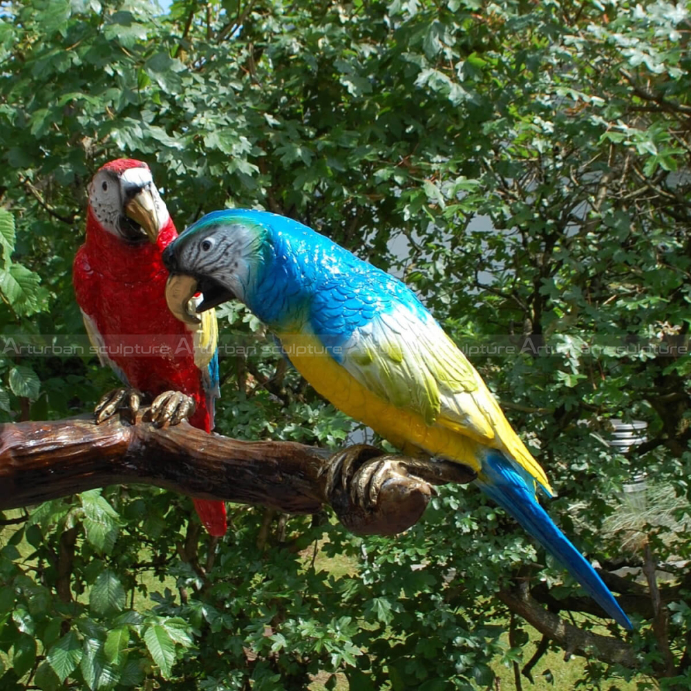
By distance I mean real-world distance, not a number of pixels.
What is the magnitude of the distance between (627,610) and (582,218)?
55.5 inches

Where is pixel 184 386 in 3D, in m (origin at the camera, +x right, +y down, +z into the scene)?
(-0.40, 0.10, 1.85)

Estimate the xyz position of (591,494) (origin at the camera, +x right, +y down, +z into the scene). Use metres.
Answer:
(0.81, 0.49, 2.47)

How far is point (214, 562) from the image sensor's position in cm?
259

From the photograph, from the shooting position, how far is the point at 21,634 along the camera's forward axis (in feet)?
6.56

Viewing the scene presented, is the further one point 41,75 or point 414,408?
point 41,75

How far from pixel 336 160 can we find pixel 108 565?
5.22 feet

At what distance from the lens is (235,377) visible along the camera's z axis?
2584mm

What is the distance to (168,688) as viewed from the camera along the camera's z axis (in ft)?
7.99

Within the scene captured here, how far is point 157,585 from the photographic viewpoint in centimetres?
394

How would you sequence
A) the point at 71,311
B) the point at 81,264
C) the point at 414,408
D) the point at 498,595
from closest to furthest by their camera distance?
the point at 414,408 → the point at 81,264 → the point at 71,311 → the point at 498,595

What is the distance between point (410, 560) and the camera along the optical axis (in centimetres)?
232

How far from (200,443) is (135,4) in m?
1.26

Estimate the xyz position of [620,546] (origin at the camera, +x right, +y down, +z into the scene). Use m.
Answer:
(1.05, 0.77, 2.87)

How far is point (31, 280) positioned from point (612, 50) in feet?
5.87

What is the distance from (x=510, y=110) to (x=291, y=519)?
1.60 meters

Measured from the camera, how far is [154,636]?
194cm

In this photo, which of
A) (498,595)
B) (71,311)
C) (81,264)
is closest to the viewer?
(81,264)

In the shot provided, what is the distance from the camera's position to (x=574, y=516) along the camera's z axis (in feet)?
8.48

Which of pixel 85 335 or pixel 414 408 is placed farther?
pixel 85 335

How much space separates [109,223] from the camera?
65.4 inches

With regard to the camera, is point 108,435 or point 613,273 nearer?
point 108,435

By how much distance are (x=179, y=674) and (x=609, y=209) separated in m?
2.07
